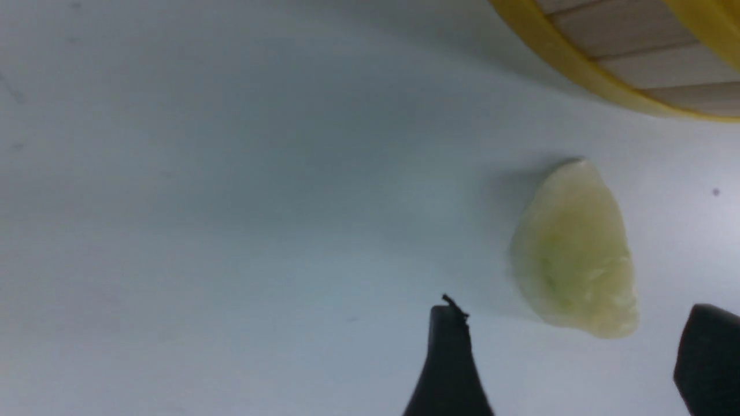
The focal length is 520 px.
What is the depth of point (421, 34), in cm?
14.9
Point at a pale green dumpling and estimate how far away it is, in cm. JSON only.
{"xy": [571, 260], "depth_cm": 16.4}
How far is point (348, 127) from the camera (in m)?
0.147
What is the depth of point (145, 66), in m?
0.130
